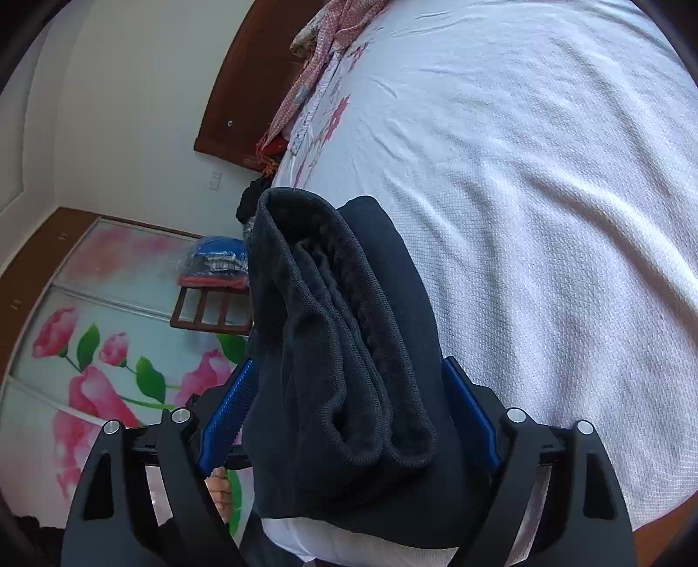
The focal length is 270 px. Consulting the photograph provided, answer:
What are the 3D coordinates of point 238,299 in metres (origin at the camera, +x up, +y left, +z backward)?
(-0.041, 0.676, -1.565)

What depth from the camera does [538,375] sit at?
3.02 inches

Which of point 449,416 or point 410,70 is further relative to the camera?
point 410,70

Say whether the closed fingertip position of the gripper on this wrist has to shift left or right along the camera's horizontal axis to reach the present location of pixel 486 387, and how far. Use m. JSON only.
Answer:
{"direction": "right", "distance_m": 0.047}

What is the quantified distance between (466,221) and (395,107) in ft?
0.572

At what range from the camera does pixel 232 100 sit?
1.374 m

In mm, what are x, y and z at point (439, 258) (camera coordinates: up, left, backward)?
(18, -48, -135)

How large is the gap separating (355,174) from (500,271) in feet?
0.697

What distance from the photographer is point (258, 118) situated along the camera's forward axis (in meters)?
1.473

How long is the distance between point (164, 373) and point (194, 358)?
223 mm

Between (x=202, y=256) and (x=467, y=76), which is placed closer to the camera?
(x=467, y=76)

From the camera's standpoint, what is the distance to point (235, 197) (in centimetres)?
192.8

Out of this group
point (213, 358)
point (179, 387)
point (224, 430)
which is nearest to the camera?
point (224, 430)

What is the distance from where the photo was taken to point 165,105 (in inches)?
49.64

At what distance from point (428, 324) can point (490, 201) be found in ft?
0.214

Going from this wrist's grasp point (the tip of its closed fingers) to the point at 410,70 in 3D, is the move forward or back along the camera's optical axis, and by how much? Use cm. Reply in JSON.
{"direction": "forward", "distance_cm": 7.4}

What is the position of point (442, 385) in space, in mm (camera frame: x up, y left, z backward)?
(-37, -38, -99)

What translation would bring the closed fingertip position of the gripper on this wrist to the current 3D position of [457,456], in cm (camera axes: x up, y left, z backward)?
(-2.0, -3.6, 5.4)

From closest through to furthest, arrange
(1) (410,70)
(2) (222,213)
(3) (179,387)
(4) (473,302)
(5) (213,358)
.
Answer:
(4) (473,302) → (1) (410,70) → (3) (179,387) → (5) (213,358) → (2) (222,213)

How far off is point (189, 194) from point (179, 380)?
1.464 meters

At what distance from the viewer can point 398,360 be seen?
9.2cm

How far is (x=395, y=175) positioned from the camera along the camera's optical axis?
192 millimetres

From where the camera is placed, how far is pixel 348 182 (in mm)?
282

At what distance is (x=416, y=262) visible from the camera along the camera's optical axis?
6.02 inches

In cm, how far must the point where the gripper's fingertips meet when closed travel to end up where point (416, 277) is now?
5.5

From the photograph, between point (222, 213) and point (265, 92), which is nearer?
point (265, 92)

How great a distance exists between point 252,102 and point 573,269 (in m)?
1.979
